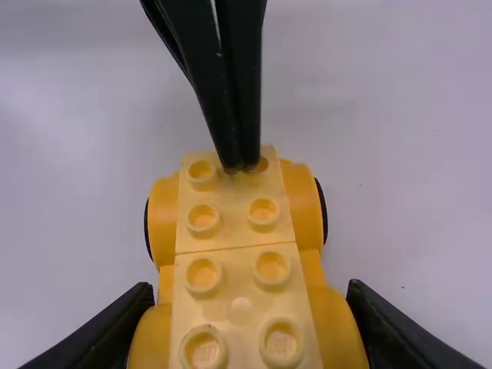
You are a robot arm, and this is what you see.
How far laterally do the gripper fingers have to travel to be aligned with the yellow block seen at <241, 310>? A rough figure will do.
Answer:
2 millimetres to the left
